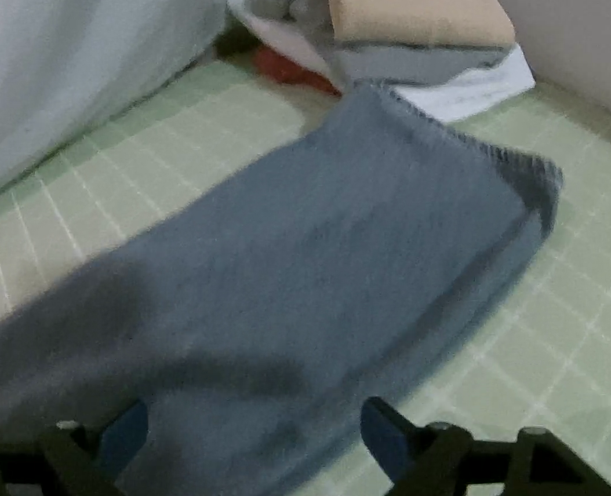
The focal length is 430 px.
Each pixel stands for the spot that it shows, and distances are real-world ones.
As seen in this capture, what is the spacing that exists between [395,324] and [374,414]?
11.0cm

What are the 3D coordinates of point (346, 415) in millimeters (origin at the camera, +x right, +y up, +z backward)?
(20, -77, -189)

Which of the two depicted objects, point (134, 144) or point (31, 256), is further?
point (134, 144)

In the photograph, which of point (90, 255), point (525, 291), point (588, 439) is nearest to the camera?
point (588, 439)

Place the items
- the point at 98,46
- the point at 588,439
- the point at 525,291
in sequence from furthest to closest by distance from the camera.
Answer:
the point at 98,46, the point at 525,291, the point at 588,439

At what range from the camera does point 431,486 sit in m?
0.07

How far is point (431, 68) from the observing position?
0.35 meters

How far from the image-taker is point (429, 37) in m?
0.34

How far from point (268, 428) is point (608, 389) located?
0.615ft

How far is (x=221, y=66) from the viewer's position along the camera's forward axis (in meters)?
0.55

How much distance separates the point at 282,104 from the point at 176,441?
14.19 inches

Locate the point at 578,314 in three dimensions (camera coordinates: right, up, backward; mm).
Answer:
(170, -35, -226)

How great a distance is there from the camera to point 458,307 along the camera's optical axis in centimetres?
23.2

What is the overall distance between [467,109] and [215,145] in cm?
23.9

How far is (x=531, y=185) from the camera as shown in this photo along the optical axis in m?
0.27

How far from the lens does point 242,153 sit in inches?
14.94

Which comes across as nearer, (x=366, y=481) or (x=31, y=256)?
(x=366, y=481)

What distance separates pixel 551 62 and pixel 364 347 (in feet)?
1.53

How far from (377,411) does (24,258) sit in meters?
0.33

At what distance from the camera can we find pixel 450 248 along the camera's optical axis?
261 millimetres

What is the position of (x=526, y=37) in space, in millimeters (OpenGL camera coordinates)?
(286, 275, -454)

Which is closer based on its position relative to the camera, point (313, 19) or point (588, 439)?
point (588, 439)

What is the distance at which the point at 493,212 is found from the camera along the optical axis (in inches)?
10.81
